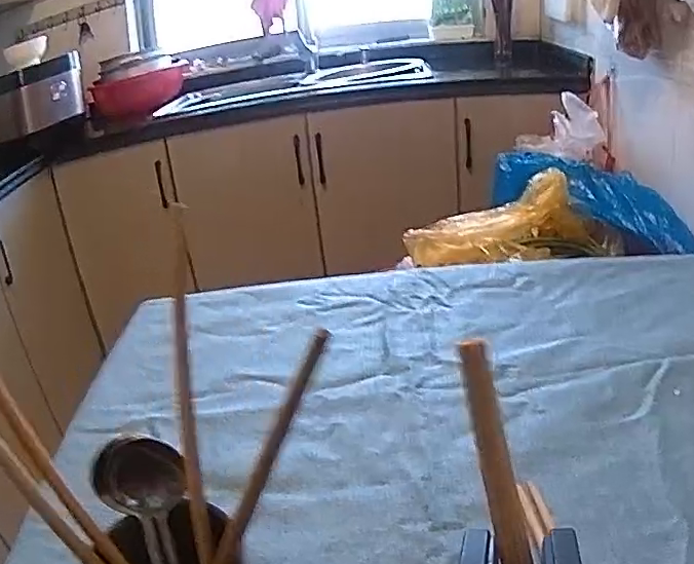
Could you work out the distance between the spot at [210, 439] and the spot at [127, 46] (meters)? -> Roughly 1.90 m
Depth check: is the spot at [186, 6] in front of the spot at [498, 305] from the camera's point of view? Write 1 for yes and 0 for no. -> 0
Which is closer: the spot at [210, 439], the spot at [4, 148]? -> The spot at [210, 439]
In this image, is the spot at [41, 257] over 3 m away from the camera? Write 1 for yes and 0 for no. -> 0
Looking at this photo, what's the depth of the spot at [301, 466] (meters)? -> Roughly 0.43 m
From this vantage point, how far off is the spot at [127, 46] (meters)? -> Roughly 1.99 m
